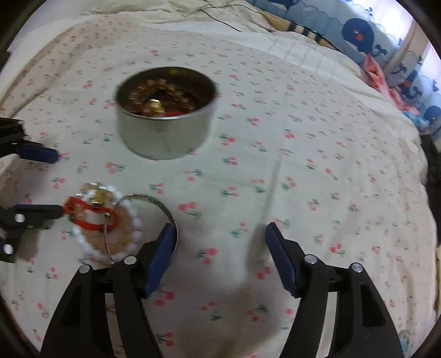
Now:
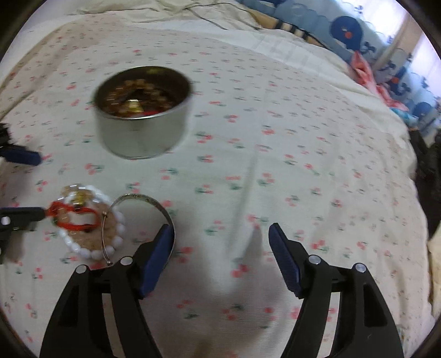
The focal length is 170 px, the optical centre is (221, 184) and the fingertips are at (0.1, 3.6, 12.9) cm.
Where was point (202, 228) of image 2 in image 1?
[228, 230]
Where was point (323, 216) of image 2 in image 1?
[341, 220]
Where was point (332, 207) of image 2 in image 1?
[349, 212]
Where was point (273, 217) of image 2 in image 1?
[294, 221]
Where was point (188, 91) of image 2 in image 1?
[214, 93]
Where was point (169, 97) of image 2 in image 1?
[192, 98]
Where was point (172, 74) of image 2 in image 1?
[195, 75]
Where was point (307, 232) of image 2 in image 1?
[326, 236]
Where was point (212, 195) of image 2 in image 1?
[238, 198]
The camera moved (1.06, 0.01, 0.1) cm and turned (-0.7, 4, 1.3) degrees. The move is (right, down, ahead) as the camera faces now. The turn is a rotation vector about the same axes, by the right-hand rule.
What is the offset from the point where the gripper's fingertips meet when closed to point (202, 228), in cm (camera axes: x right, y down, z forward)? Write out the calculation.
In image 1: (228, 230)
Lens distortion: small
With the camera's turn undone = (228, 230) rotated by (0.7, -4, -1.3) degrees = (217, 228)
Disparity in x = 217 − 202 = 15 px
Pixels from centre = 217 − 221 = -4 px
Depth = (focal length × move right − pixels from centre × move ahead) / disparity = (170 × 1.06 − (-4) × 0.1) / 15 = (180.2 − (-0.4)) / 15 = 180.6 / 15 = 12.0 cm
Right of the camera = (x − centre x) × depth / focal length = (202 − 221) × 12.0 / 170 = -1.3 cm
Down from the camera = (y − centre y) × depth / focal length = (228 − 184) × 12.0 / 170 = 3.1 cm
From the fingertips = (right, down, depth) − fingertips = (-1.3, 3.1, 12.0) − (0.1, 3.6, 12.9) = (-1.4, -0.5, -0.9) cm
Is that point where the fingertips would close? yes
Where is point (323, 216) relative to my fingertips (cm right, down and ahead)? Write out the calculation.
In image 1: (341, 220)
Lens distortion: too large to triangulate
Depth by eye ≈ 15.1 cm
Right of the camera ≈ 10.6 cm
Down from the camera ≈ 3.3 cm
From the fingertips = (right, down, depth) − fingertips = (10.6, 3.3, 15.1) − (0.1, 3.6, 12.9) = (10.5, -0.3, 2.2) cm
Is that point where the fingertips would close? no
